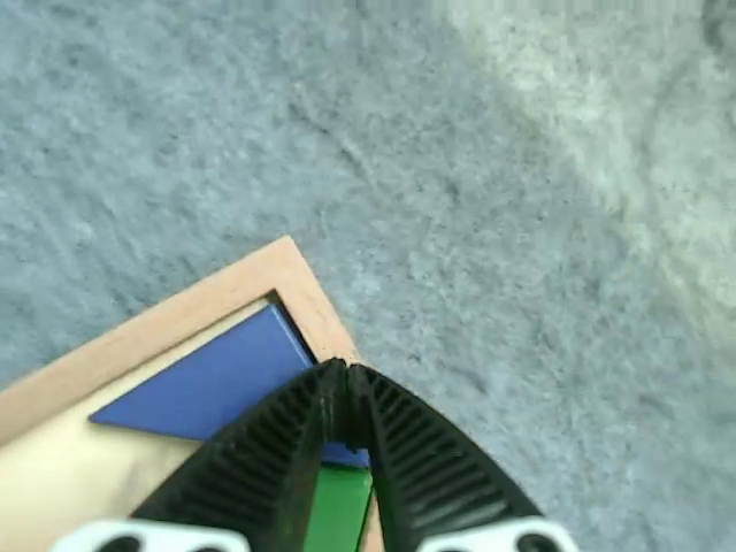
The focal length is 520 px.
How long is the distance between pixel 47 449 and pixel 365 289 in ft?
0.271

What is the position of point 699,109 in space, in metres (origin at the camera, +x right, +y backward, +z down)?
(0.100, -0.162, -0.052)

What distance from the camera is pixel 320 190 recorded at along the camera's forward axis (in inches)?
5.43

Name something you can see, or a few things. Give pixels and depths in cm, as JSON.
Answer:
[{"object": "dark blue triangle", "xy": [213, 385], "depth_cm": 12.2}]

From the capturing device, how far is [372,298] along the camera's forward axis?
0.138m

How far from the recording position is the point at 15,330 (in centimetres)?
12.1

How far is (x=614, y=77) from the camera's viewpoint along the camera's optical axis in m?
0.158

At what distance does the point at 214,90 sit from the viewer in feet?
0.442

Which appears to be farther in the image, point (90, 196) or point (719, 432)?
point (719, 432)

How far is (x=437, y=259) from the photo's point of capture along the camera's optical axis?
142mm

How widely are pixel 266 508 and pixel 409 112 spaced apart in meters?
0.107

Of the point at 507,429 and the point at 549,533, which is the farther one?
the point at 507,429

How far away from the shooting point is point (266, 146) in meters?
0.136

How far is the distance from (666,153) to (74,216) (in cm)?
16.6

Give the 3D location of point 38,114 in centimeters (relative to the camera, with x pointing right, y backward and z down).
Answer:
(-8.4, -12.7, -4.0)

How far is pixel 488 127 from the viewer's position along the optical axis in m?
0.148

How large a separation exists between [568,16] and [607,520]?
147 millimetres

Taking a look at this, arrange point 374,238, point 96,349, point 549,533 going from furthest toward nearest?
point 374,238 > point 96,349 > point 549,533
